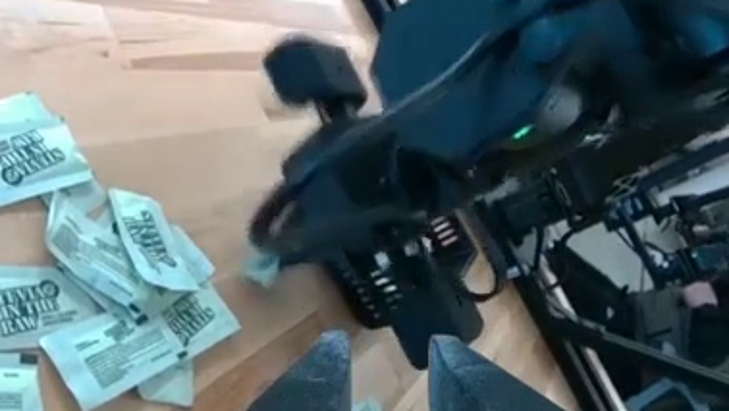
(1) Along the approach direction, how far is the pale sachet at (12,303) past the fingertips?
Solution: 132 millimetres
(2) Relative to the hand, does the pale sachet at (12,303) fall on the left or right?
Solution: left
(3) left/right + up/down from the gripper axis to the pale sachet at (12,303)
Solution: 142 millimetres to the left / 47 millimetres down
